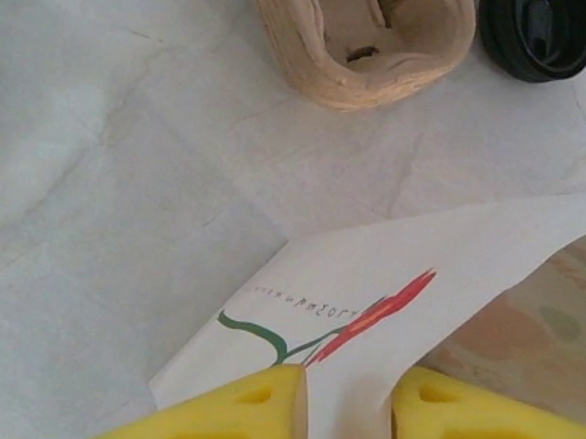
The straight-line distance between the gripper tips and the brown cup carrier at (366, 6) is 0.294 m.
